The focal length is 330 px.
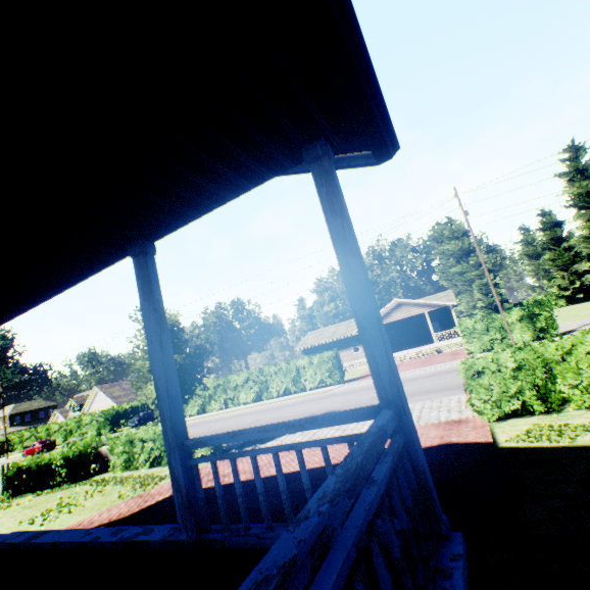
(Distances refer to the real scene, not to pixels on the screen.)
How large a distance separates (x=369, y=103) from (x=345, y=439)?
276 centimetres

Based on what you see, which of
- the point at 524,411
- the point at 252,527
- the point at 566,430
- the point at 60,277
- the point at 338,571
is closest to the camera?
the point at 338,571

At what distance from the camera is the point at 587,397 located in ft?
29.5

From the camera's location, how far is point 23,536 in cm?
509

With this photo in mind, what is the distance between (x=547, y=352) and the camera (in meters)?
9.08

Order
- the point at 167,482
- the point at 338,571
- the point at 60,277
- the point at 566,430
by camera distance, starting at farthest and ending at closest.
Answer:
the point at 167,482, the point at 566,430, the point at 60,277, the point at 338,571

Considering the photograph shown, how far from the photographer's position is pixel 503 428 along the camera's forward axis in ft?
27.7

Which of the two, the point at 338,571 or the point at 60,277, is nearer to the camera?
the point at 338,571

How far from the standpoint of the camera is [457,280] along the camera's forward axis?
7474 cm

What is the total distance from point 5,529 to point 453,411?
1370cm

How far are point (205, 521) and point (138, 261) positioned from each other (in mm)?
3023

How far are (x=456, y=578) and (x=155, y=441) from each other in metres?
16.7

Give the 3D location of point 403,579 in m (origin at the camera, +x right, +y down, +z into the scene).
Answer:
(0.57, 1.50, 1.71)

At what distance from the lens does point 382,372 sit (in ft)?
8.73

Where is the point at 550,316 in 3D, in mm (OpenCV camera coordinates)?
(17831, 1527, 22608)

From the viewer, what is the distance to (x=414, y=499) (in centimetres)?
242

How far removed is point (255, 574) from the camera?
900 millimetres

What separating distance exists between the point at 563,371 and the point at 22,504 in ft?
55.0

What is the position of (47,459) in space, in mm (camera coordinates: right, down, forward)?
(-11765, 7832, 15586)

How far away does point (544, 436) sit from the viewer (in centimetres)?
708

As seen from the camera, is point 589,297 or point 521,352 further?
point 589,297

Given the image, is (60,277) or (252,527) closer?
(252,527)

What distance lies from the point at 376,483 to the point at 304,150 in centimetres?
274
